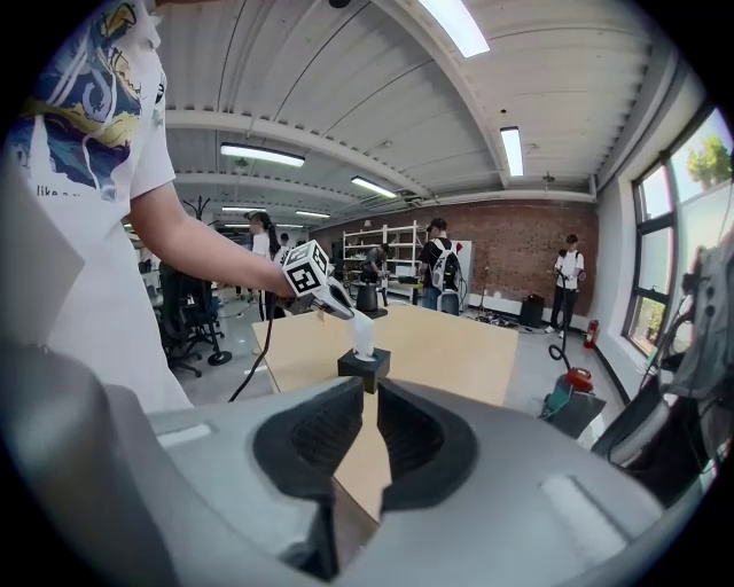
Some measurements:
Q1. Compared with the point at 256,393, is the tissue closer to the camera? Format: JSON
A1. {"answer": true}

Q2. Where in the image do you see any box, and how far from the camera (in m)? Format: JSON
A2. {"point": [362, 368], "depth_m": 0.41}

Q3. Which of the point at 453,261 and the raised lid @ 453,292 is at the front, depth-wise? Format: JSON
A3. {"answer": null}

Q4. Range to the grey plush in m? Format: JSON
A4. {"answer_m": null}

